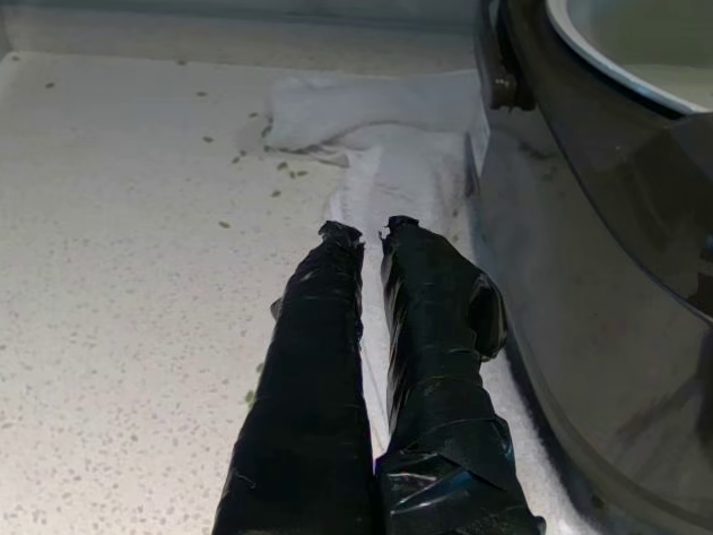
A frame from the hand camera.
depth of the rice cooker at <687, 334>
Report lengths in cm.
About 24.5 centimeters.

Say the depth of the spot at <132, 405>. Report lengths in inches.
Depth: 14.5 inches.

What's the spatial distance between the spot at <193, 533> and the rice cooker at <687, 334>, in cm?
Just about 21.8 centimeters.

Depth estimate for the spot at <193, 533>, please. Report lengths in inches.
It's roughly 12.7 inches from the lens.

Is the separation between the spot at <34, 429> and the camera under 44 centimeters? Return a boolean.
true

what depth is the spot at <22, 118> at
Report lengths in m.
Depth: 0.565 meters.

